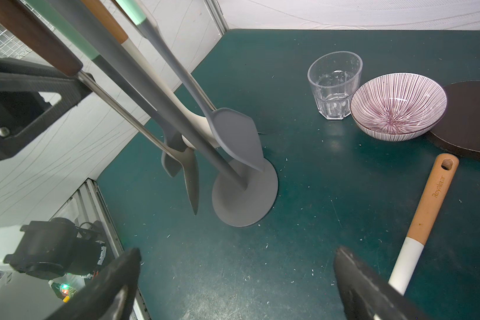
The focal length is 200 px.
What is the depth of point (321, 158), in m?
0.359
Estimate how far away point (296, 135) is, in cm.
41.0
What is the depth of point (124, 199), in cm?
53.2
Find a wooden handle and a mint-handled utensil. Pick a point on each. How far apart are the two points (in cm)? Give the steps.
Wooden handle: pixel (445, 166), depth ≈ 27.3 cm
Mint-handled utensil: pixel (234, 129), depth ≈ 30.0 cm
Gap in the image plane ≈ 29.6 cm
Depth gap = 30.0 - 27.3 = 2.7 cm
Distance = √(gap in the image plane² + depth gap²) = √(29.6² + 2.7²) = 29.7 cm
